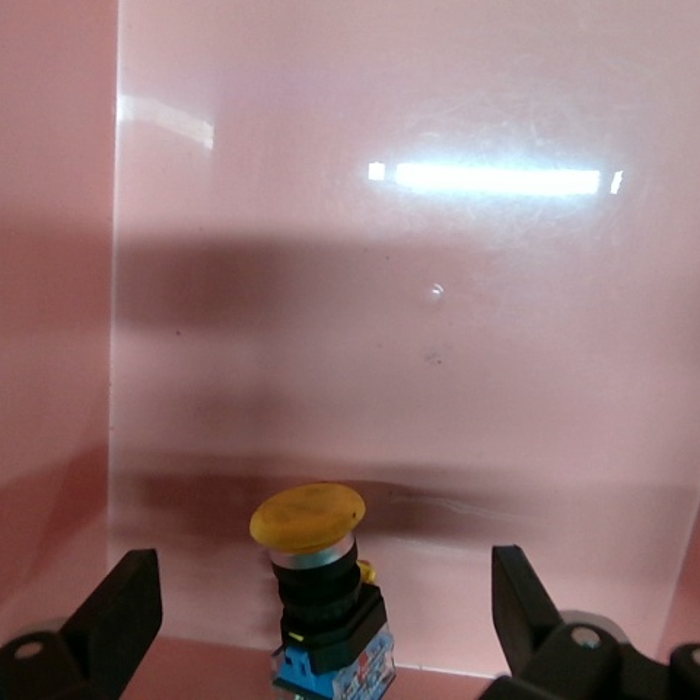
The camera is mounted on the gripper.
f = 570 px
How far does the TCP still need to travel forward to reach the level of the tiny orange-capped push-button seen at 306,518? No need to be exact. roughly 2 centimetres
